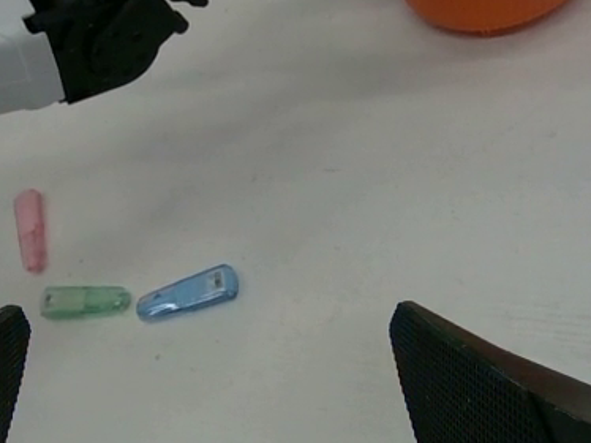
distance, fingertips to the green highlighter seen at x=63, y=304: 0.397 metres.
